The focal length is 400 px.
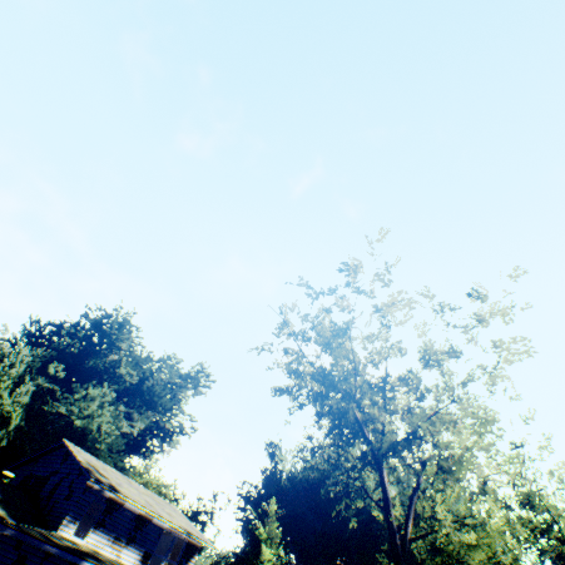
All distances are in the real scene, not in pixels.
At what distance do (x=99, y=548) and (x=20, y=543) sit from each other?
4.43 m

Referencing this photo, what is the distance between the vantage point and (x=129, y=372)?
45.6 meters

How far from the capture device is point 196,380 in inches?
1956

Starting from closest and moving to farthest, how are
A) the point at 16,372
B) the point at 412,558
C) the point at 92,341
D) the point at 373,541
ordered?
the point at 16,372, the point at 92,341, the point at 412,558, the point at 373,541

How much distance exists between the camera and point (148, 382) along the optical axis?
152 ft

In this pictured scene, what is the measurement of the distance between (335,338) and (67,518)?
1790 centimetres

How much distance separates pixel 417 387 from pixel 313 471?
5592cm

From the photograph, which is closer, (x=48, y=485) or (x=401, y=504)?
(x=48, y=485)

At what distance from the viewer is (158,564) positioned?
1158 inches

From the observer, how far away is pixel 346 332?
2185cm

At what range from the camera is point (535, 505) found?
127 ft

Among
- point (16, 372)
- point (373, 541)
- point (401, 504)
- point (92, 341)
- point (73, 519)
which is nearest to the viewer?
point (73, 519)

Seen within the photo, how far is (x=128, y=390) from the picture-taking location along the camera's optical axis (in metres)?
49.5

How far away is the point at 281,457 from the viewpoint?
7646 cm

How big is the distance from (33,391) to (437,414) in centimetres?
3823

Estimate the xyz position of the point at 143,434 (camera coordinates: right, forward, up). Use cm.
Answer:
(-1471, 4336, -1642)

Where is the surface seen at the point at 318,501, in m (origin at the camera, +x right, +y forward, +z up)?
(5.95, 63.25, -35.17)

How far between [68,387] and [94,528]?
2256 cm

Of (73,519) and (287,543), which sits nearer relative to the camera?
(73,519)

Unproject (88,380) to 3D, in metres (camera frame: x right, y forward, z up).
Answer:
(-21.84, 46.29, -11.31)

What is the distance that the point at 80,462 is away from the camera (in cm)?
2466

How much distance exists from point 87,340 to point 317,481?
148 feet

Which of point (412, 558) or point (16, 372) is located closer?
point (16, 372)
